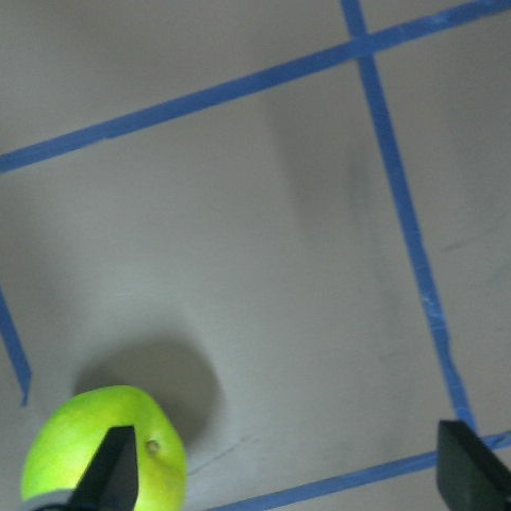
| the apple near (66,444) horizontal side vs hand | left |
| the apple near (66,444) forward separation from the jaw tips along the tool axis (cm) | 8.5 |
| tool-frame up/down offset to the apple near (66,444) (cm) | down 4.8 |
